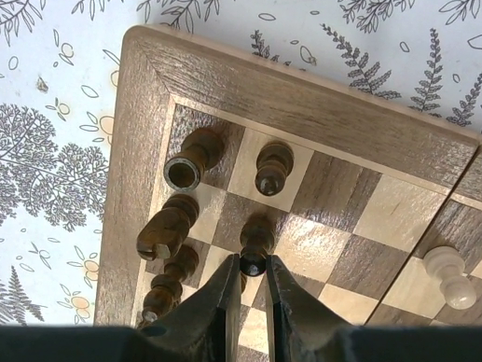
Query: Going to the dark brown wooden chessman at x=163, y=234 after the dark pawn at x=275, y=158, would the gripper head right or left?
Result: left
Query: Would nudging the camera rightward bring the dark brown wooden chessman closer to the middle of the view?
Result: no
